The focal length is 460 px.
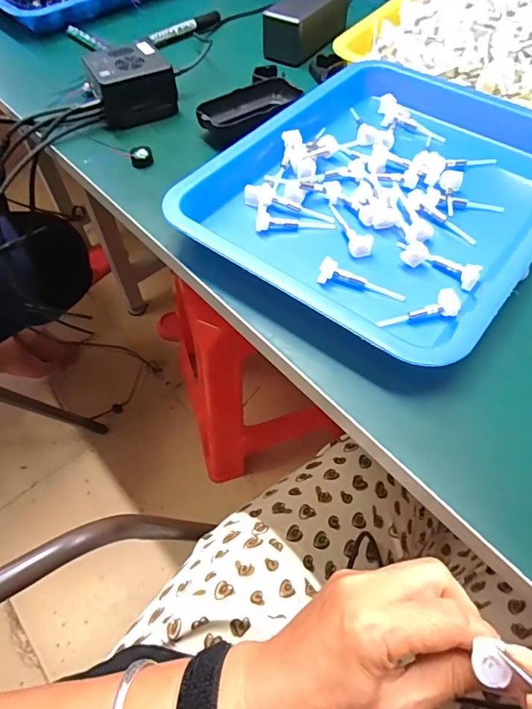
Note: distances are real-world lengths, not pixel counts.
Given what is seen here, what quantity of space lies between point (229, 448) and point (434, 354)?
71.2 centimetres

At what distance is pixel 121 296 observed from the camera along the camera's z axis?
4.426ft

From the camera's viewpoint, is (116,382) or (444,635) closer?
(444,635)

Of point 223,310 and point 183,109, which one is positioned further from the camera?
point 183,109

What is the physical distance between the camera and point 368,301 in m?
0.349

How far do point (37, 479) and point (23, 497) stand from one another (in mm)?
47

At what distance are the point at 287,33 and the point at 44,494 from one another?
1.004 metres

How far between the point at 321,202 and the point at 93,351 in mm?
905

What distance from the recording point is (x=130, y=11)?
0.682 metres

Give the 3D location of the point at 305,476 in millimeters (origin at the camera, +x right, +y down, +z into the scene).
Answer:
(45, 141, 532)

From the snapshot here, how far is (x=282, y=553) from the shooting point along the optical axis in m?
0.453

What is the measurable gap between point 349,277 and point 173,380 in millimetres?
910

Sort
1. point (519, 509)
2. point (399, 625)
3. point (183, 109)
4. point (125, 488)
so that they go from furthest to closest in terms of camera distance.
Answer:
point (125, 488)
point (183, 109)
point (519, 509)
point (399, 625)

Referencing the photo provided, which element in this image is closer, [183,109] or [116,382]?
[183,109]

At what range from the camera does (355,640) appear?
8.17 inches

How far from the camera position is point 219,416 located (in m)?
0.838

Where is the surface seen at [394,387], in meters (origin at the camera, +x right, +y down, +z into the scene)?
(0.086, 0.022, 0.309)

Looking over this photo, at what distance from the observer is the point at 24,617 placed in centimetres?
90.3

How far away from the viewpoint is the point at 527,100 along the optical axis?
478mm

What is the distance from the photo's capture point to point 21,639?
898mm

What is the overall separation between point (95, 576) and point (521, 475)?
2.999ft

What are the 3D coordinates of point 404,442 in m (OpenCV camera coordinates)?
(0.086, 0.054, 0.286)

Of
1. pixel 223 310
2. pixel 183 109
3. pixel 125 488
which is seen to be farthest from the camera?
pixel 125 488
